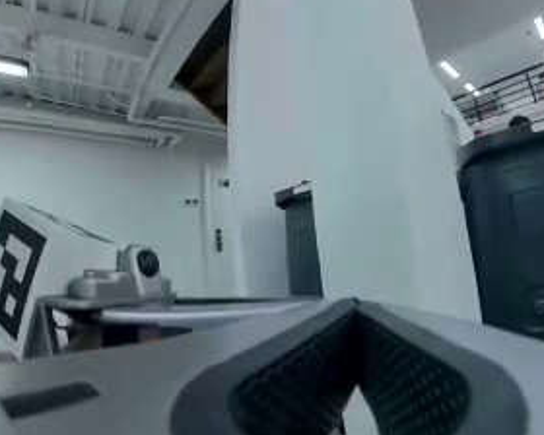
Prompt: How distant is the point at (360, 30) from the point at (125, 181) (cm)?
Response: roughly 370.9 cm

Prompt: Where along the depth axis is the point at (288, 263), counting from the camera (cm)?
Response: roughly 118.8 cm

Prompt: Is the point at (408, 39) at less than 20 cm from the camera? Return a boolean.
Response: false

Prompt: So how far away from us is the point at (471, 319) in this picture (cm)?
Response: roughly 47.7 cm

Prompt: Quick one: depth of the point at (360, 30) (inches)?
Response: roughly 18.1 in

